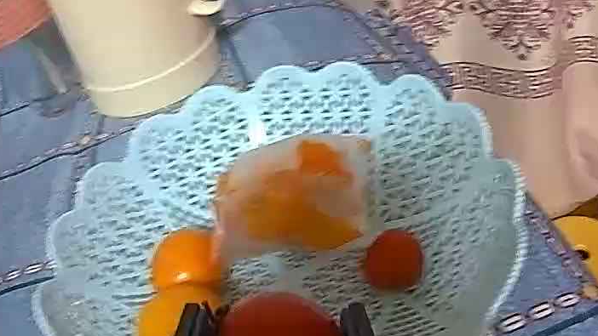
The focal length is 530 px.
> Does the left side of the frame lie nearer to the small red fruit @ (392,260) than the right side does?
no
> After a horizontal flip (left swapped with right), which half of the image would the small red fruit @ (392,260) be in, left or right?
left
